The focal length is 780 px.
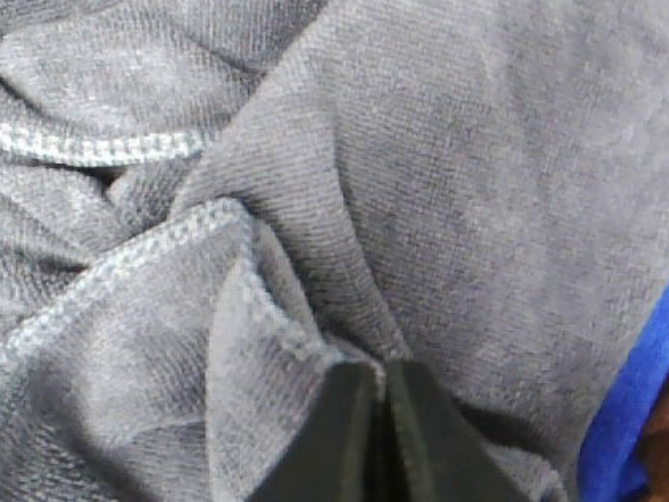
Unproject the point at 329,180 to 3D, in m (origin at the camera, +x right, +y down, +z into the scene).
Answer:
(-0.001, -0.014, 0.158)

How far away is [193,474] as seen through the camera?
0.546 feet

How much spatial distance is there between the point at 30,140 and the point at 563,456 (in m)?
0.136

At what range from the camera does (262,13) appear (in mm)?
179

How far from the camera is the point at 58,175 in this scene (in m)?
0.170

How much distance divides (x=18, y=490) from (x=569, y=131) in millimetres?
129

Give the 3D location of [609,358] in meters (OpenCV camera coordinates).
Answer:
(0.059, 0.023, 0.169)

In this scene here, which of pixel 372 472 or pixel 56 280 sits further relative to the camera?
pixel 56 280

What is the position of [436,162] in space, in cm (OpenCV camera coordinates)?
(2.1, -1.9, 16.4)

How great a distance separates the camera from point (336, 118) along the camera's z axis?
16.1cm

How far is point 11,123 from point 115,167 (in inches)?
0.92

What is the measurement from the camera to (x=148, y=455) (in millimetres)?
166

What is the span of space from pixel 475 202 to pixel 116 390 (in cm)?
8.4

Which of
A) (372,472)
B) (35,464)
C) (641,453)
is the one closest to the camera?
(372,472)

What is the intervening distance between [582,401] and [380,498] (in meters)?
0.079

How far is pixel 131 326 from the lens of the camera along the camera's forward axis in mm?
164

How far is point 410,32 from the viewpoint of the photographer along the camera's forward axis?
0.516ft

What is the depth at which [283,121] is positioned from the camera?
0.512ft

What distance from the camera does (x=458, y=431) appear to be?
0.096 metres

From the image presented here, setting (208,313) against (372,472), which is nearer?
(372,472)

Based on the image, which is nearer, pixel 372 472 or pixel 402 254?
pixel 372 472

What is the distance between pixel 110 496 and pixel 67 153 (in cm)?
7.2

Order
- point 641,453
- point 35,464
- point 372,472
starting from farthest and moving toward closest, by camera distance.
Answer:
point 641,453 → point 35,464 → point 372,472
